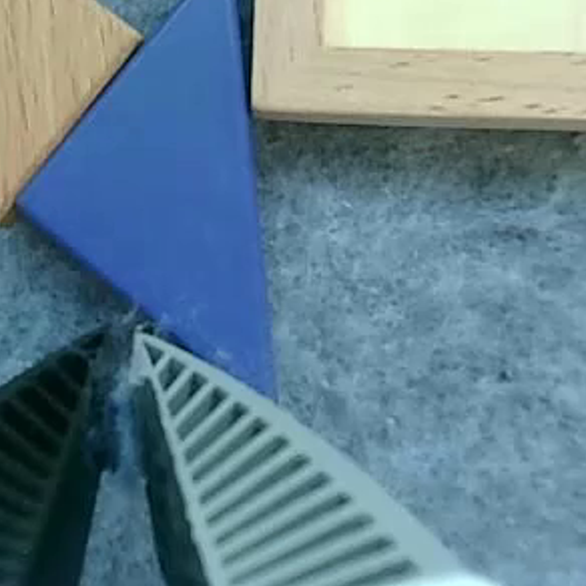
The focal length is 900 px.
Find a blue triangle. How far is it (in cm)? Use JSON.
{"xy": [147, 191], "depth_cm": 12.7}
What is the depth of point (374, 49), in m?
0.13
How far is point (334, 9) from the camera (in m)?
0.13
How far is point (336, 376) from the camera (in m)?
0.13
